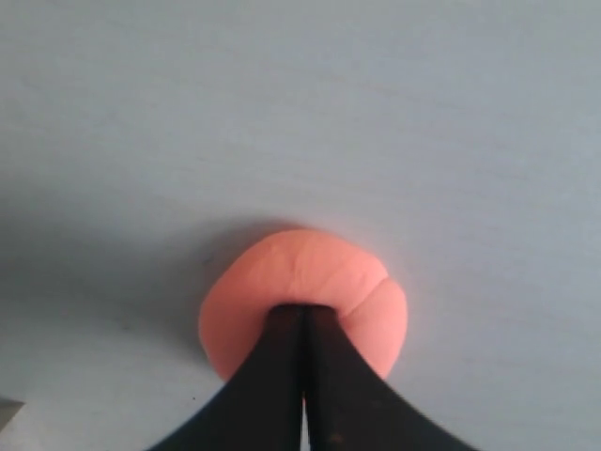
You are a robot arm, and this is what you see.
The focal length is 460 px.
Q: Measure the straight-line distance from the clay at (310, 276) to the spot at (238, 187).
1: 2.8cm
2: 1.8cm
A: 1
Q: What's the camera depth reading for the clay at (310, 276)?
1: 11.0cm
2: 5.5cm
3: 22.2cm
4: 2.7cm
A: 1
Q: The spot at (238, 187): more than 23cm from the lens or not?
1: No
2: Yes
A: 1
